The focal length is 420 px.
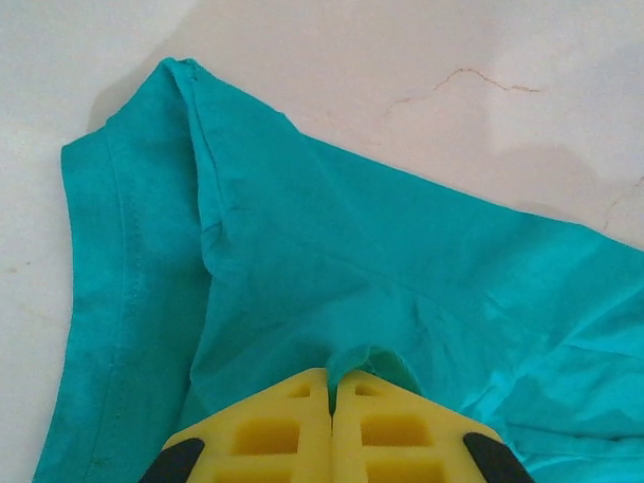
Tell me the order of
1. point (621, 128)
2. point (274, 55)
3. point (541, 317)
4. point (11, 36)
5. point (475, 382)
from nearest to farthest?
point (11, 36), point (274, 55), point (475, 382), point (541, 317), point (621, 128)

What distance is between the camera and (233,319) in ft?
0.556

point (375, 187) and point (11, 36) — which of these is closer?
point (11, 36)

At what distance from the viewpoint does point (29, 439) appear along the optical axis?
146 millimetres

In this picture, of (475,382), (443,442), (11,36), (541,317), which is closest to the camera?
(443,442)

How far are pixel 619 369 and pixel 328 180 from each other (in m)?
0.239

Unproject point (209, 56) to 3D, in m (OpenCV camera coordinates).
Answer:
(-0.049, -0.081, 0.182)

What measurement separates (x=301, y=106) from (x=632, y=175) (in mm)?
269

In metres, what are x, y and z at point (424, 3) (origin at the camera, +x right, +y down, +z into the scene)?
(0.059, -0.137, 0.235)

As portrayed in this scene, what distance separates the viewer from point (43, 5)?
157 millimetres

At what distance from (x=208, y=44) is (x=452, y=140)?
0.455ft

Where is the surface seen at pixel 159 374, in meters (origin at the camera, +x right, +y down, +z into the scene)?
(-0.063, 0.051, 0.160)

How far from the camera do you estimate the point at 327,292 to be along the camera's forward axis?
185 mm

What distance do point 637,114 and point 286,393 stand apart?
370mm

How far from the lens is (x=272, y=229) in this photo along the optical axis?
0.592 feet

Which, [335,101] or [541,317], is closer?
[335,101]

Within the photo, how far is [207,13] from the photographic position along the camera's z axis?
18.3 cm

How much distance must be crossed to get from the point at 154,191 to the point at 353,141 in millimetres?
99

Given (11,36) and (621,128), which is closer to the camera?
(11,36)

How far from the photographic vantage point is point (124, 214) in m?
0.156

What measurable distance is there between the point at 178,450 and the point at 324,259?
0.130m

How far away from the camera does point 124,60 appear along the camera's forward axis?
0.167 metres

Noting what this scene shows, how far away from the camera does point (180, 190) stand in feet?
0.545
